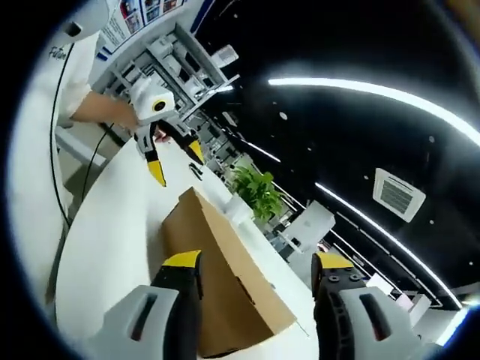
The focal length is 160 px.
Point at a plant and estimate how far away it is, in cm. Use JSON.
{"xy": [253, 187], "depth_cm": 80.1}
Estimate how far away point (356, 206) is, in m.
3.393
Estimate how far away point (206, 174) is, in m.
1.381
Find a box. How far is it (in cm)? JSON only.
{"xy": [244, 313], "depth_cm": 12.5}
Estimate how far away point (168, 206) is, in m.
0.381
